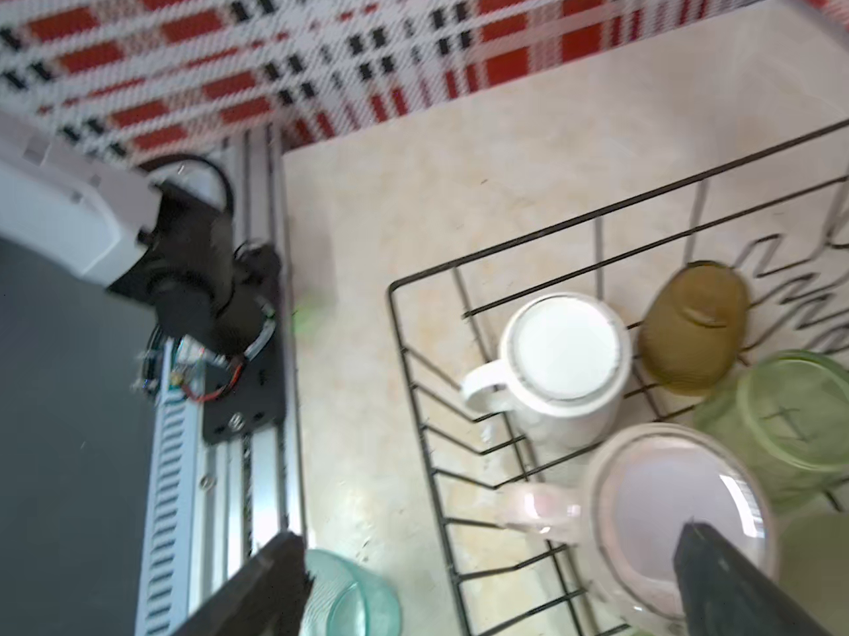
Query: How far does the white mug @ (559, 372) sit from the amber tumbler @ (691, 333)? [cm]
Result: 9.0 cm
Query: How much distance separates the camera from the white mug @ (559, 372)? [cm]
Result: 27.5 cm
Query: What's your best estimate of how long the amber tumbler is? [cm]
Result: 9.2 cm
